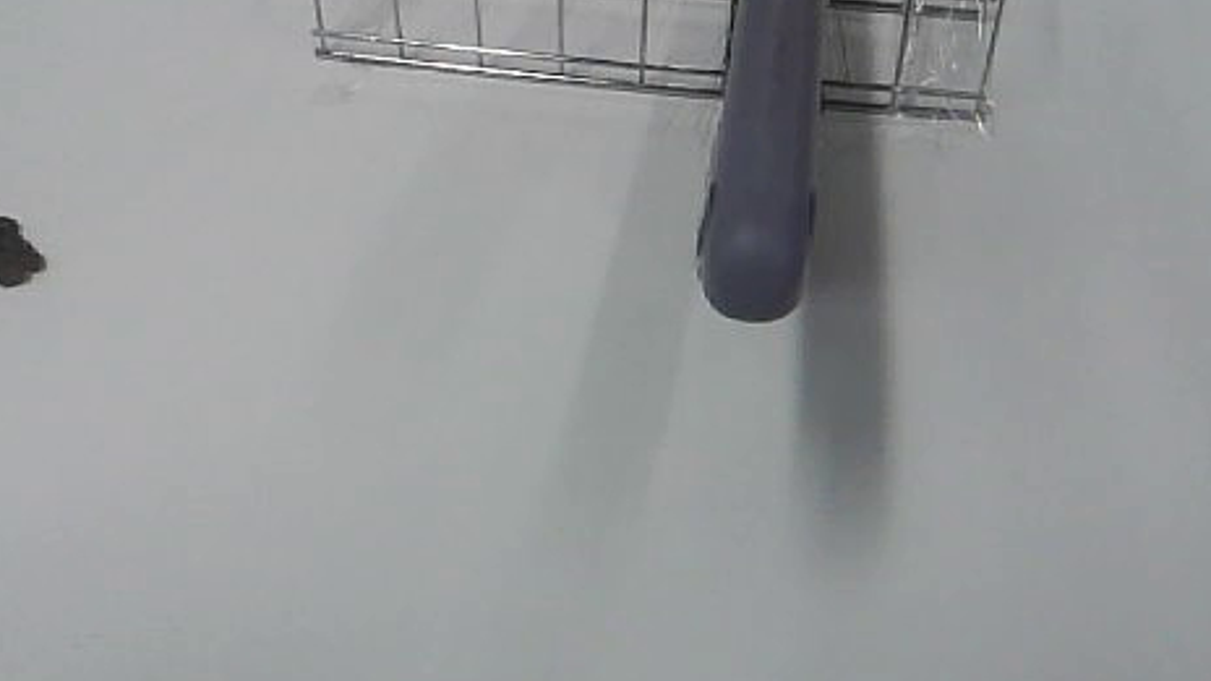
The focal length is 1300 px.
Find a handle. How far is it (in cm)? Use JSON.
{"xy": [758, 207], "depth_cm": 31.0}
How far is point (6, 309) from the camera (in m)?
0.487
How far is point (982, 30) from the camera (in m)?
0.597
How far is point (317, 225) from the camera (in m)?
0.516
